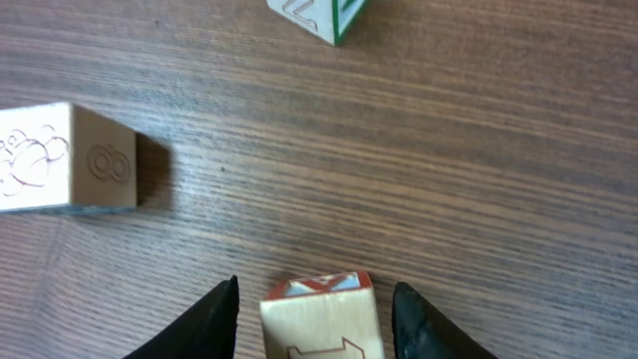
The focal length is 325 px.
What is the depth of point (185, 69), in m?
0.126
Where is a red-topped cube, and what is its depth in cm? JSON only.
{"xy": [319, 318], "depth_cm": 8.0}
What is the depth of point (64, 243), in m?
0.121
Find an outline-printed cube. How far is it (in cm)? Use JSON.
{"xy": [65, 159], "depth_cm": 9.2}
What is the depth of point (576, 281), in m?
0.104
